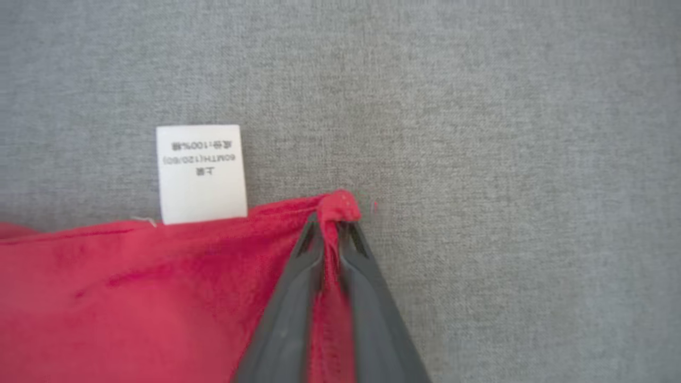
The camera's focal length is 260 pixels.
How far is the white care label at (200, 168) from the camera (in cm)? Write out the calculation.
Real size ≈ 3.6 cm
Edge pixels: (197, 125), (205, 221)
Apparent size = √((205 - 197)² + (221 - 125)²) = 96 px
Distance from the camera = focal length · real size / apparent size = 260 · 3.6 / 96 = 9.8 cm
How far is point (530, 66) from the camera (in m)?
0.099
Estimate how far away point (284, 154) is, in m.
0.098
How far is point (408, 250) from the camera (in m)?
0.096
